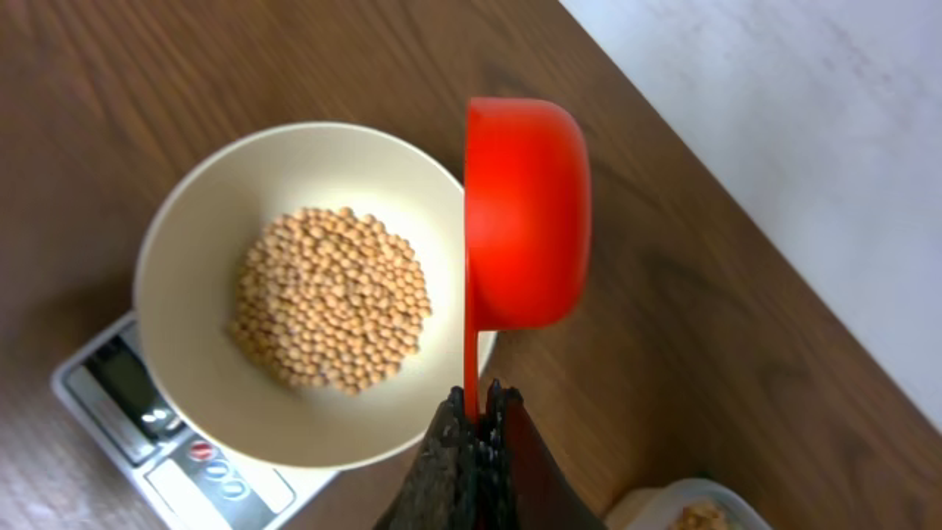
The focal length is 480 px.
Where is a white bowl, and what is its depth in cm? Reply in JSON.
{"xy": [305, 164], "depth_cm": 26.3}
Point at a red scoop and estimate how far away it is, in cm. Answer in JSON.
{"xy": [527, 190], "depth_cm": 10.2}
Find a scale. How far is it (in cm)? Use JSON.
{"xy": [211, 488], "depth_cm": 27.2}
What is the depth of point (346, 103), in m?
0.357
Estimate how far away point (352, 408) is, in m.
0.267
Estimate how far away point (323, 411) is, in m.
0.263
